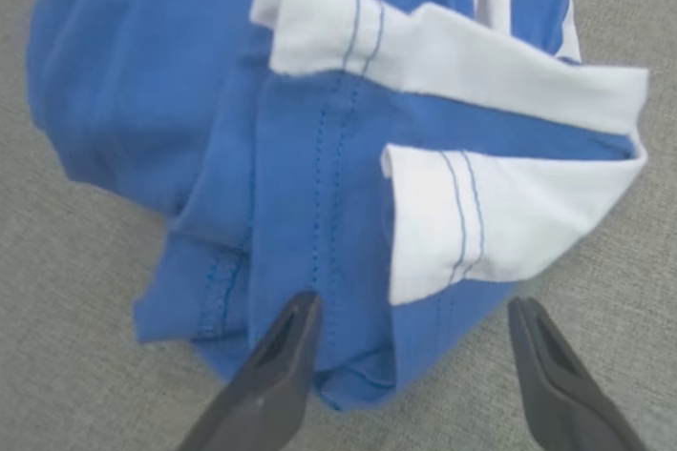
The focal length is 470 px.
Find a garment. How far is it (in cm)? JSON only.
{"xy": [355, 120], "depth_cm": 9.9}
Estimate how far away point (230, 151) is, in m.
0.097
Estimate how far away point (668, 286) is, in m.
0.145
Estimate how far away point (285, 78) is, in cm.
9.4
